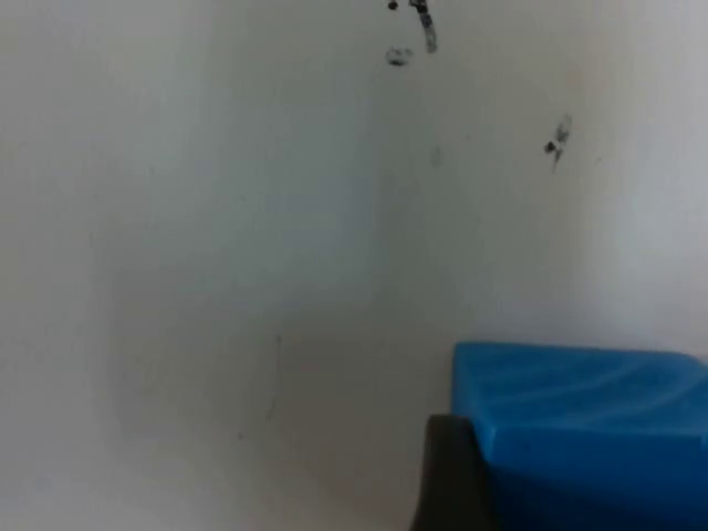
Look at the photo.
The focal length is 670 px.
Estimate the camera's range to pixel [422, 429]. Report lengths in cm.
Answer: Depth: 14.9 centimeters.
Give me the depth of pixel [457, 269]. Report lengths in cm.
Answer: Maybe 14.3 centimeters.
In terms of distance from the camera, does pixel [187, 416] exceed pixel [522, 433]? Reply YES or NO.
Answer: YES
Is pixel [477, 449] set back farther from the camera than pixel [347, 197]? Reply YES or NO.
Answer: NO
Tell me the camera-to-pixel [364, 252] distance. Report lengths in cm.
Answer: It's roughly 14.5 centimeters from the lens.
